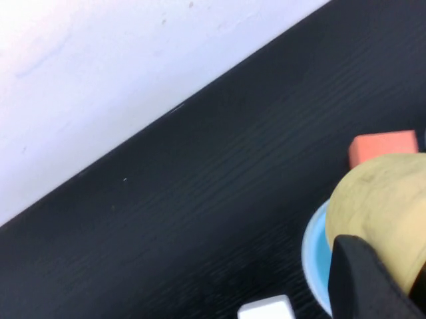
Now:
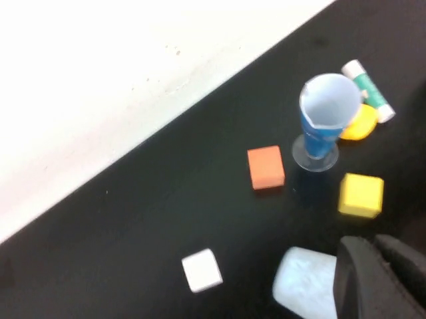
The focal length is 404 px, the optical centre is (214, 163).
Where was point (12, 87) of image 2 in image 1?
out of view
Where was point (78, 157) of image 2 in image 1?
[91, 118]
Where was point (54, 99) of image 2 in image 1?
[36, 27]
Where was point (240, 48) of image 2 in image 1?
out of view
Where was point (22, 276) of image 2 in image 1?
[17, 275]
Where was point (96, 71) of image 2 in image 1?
out of view
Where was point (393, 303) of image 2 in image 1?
on the gripper
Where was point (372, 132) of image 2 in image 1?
out of view
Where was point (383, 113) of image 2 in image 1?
out of view
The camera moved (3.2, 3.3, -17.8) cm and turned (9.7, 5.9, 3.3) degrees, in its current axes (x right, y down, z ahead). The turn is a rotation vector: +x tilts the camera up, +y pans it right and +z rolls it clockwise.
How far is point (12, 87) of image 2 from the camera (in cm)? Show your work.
Match in image 1: out of view, so can't triangulate
Estimated depth ≈ 36.4 cm
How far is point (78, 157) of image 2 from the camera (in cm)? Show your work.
Match in image 1: (91, 118)
Lens distortion: small
Corrected for the turn = (91, 118) rotated by (-9.7, -5.9, -3.3) degrees = (44, 195)
Disparity in y = 195 − 157 = 38 px
Pixels from centre = 195 − 163 = 32 px
Depth = (focal length × move down − pixels from centre × move ahead) ÷ disparity = (404 × 3.3 − 32 × (-17.8)) ÷ 38 = (1333.2 − (-569.6)) ÷ 38 = 1902.8 ÷ 38 = 50.1 cm
